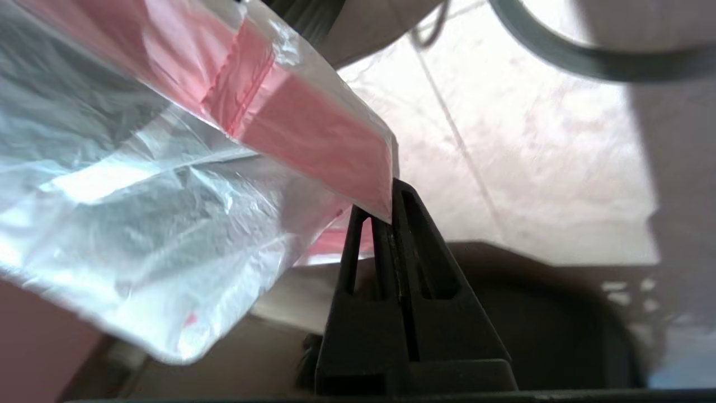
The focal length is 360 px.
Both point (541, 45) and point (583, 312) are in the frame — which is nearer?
point (541, 45)

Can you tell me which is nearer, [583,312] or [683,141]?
[683,141]

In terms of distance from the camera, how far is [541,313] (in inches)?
19.47

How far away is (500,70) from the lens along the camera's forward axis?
0.314m

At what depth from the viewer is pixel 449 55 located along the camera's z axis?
0.320 meters

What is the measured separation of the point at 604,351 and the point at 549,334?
3.12 inches

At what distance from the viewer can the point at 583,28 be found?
267 millimetres

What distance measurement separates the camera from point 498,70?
1.036 feet

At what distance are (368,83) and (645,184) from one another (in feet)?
0.979

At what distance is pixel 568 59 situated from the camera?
28.4cm

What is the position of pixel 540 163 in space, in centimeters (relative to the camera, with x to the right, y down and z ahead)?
(19.4, -4.2, 37.8)

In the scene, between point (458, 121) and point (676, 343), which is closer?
point (458, 121)

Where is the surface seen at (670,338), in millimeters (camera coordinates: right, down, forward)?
(509, 219, 574)

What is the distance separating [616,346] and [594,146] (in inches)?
12.76

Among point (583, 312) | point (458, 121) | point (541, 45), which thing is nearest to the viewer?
point (541, 45)

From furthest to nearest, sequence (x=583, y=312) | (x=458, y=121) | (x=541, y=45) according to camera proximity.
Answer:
(x=583, y=312)
(x=458, y=121)
(x=541, y=45)

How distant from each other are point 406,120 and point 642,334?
567 millimetres

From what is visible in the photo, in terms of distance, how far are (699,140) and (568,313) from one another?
287 millimetres

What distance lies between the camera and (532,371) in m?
0.425

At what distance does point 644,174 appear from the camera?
34.8cm

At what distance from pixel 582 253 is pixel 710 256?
125 mm

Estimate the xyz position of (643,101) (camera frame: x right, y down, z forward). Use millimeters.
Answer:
(238, -85, 294)

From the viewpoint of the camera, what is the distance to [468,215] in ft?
1.584
